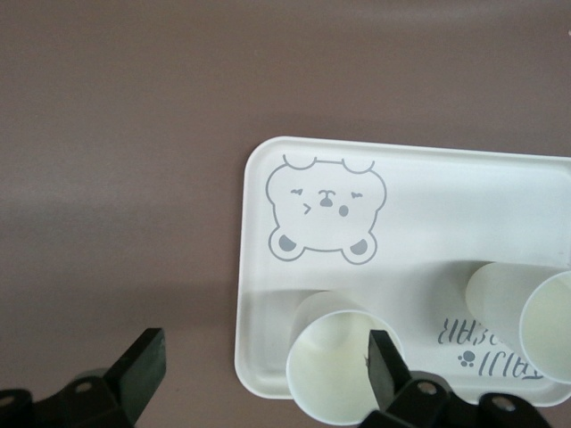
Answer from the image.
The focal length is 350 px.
Which border of the frame, left or right, lies furthest from the cup at column 518, row 300? Answer: left
In the camera image, which side of the cup at column 518, row 300, right or left, is the one nearer the gripper? Answer: left
